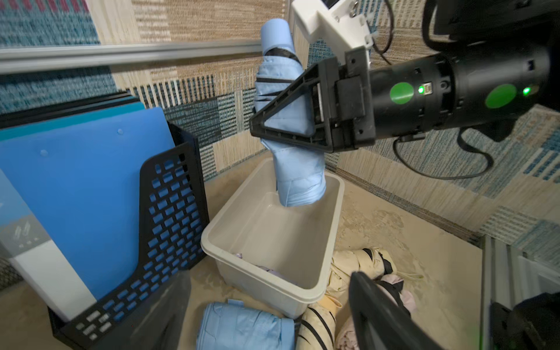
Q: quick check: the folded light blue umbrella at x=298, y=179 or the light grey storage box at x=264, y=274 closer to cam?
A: the folded light blue umbrella
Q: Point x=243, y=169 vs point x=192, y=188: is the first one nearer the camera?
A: nope
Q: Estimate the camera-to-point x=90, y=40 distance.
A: 0.368 metres
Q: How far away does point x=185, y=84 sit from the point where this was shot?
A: 0.530 metres
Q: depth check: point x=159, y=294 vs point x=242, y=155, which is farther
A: point x=242, y=155
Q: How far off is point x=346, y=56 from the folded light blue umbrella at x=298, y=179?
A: 0.105 metres
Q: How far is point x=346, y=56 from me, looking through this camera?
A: 0.136 metres
